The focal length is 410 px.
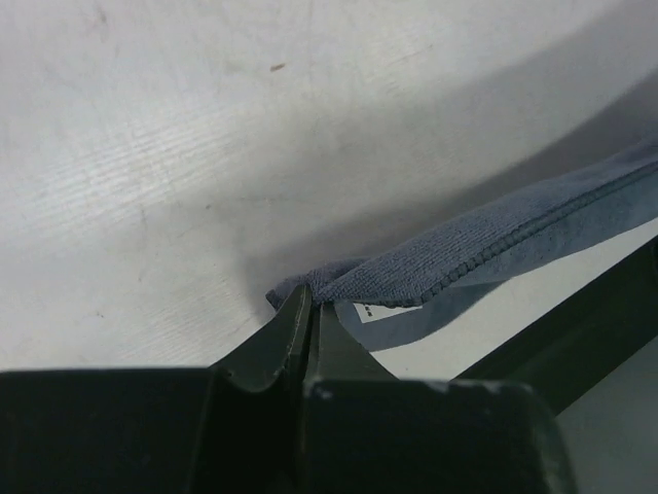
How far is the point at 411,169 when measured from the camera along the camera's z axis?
1.231 ft

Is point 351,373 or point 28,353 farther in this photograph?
point 28,353

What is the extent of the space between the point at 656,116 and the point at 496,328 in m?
0.33

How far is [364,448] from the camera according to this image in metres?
0.03

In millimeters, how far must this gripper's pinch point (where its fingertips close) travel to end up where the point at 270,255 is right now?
195

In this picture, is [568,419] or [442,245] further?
[568,419]

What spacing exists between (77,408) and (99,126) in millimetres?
304

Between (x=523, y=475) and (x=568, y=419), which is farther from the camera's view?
(x=568, y=419)

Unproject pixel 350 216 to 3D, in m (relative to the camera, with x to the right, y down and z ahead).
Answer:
(0.021, -0.031, 0.360)

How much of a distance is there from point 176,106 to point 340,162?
13.7cm

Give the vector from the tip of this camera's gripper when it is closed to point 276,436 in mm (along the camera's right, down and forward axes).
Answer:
(-2, 8, -95)

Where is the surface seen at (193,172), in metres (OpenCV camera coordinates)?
(-0.102, -0.061, 0.309)

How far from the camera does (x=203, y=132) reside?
12.08 inches

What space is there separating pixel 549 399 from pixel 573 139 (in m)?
0.31

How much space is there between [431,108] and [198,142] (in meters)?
0.21

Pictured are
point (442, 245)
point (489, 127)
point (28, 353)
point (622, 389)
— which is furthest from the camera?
point (622, 389)

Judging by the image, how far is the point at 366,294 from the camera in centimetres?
14.5

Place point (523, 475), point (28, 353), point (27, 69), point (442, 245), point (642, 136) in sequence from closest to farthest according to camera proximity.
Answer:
point (523, 475) < point (442, 245) < point (27, 69) < point (28, 353) < point (642, 136)

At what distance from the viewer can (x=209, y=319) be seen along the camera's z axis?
32.8 centimetres

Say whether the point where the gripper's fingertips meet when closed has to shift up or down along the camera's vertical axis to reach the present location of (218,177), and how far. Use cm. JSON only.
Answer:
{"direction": "up", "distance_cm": 7.5}

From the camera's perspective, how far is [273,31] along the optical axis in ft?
1.03

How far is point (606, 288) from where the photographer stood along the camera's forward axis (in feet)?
1.63

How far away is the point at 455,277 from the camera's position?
0.15 metres

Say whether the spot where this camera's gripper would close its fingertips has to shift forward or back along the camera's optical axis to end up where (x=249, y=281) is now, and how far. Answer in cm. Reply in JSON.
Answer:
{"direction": "forward", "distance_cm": 18.6}

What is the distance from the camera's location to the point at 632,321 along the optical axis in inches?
20.52

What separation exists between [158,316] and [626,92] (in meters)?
0.55

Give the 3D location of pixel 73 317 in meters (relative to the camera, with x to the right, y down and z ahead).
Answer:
(-0.185, 0.048, 0.293)
